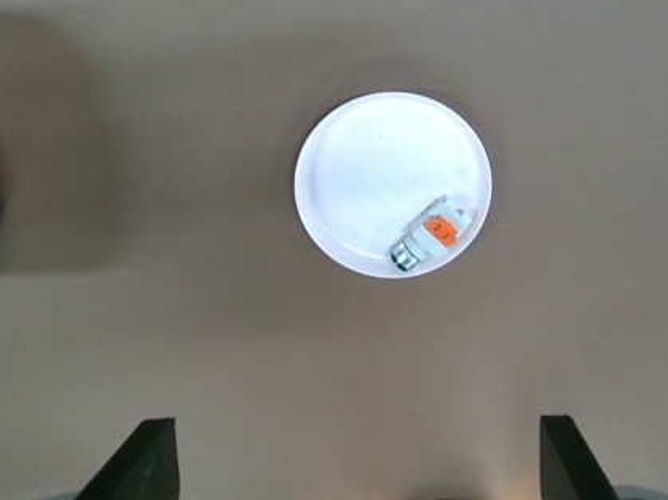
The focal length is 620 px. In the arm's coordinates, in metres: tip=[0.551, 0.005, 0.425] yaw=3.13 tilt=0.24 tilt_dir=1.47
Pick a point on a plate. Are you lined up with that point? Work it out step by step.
Plate: pixel (386, 152)
Going straight down, the gripper lands at: (391, 106)
Error right in the picture ≈ -0.004 m
Error up in the picture ≈ -0.044 m
Picture right, in the arm's axes = (cos(yaw), sin(yaw)) = (cos(3.13), sin(3.13)) = (-1.000, 0.012)
Picture up, in the arm's axes = (-sin(yaw), cos(yaw)) = (-0.012, -1.000)
Move = error right * picture right + error up * picture up = -0.004 * (-1.000, 0.012) + (-0.044) * (-0.012, -1.000) = (0.005, 0.044) m
Goal = tip + move = (0.551, 0.005) + (0.005, 0.044) = (0.556, 0.049) m
Length of the move = sqrt(0.005^2 + 0.044^2) = 0.044 m
Lined up (within 0.02 m)? 0.044 >= 0.02, so no
